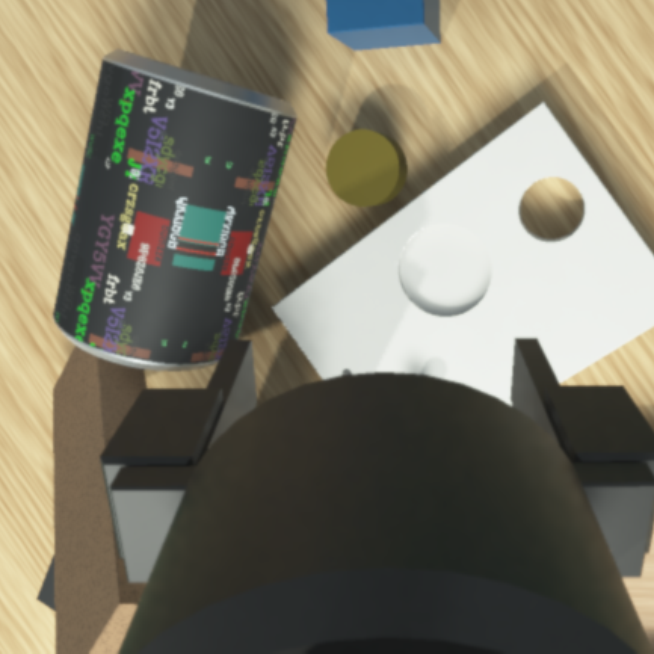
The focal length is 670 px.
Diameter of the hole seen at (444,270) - 3.8 centimeters
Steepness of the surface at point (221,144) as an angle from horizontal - 45 degrees
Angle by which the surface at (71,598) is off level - 46 degrees
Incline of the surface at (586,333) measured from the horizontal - 0 degrees
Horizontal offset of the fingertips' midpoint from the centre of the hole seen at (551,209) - 5.0 centimeters
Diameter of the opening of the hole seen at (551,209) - 2.5 centimeters
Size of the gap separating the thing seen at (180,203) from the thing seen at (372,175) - 1.6 centimeters
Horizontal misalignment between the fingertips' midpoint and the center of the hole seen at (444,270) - 0.9 centimeters
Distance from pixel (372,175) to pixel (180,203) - 7.7 centimeters
